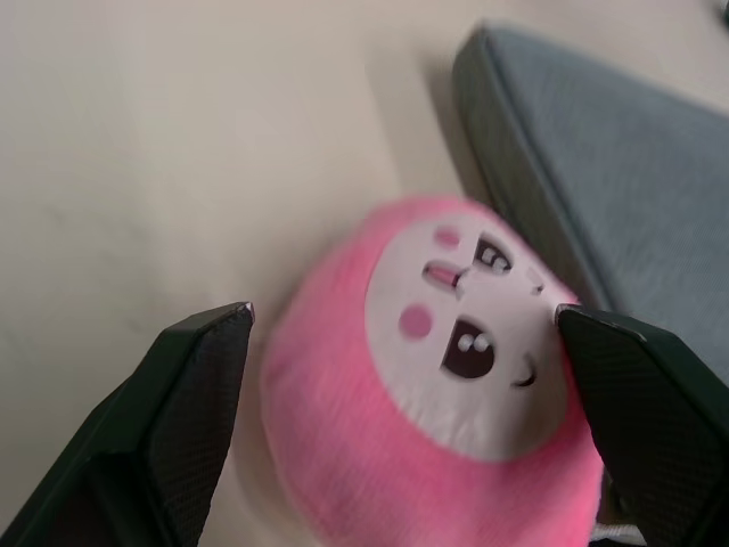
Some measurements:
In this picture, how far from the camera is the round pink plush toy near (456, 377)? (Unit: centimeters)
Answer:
9.6 cm.
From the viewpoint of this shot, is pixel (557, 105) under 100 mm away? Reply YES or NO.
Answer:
NO.
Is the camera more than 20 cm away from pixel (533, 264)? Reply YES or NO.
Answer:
NO.
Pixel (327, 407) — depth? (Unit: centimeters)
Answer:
8.9 cm.
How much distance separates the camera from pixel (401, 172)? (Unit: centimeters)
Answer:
18.9 cm.
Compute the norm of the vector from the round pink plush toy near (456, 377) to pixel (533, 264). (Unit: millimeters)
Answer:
45 mm.
